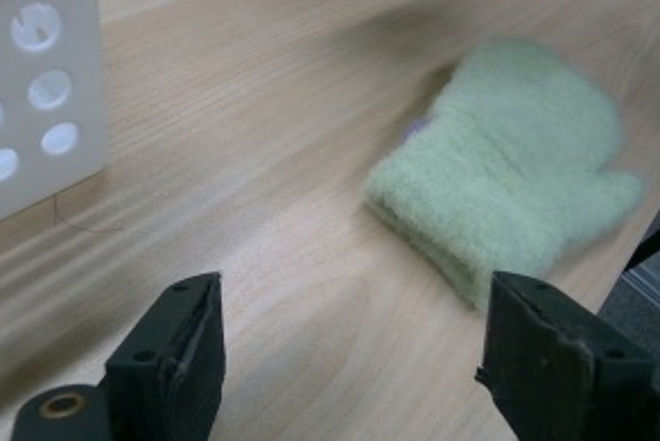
Operator: Is the plain green mitten seen at (496, 191) more than 10 centimeters wide from edge to edge?
Robot: No.
Operator: Tell me: right or left, which way does the plain green mitten seen at (496, 191) have to move to be centred across the width of the photo?
Robot: Left.
